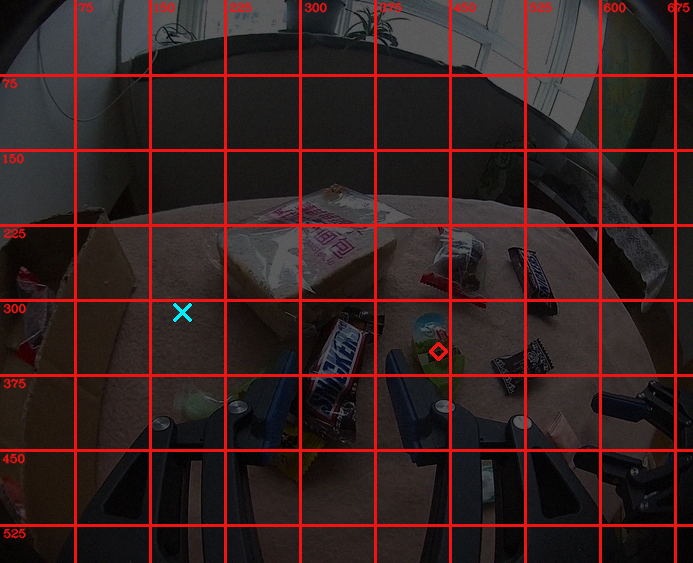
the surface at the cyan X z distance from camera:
14.9 cm
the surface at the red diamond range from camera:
14.0 cm
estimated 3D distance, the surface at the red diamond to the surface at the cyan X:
15.8 cm
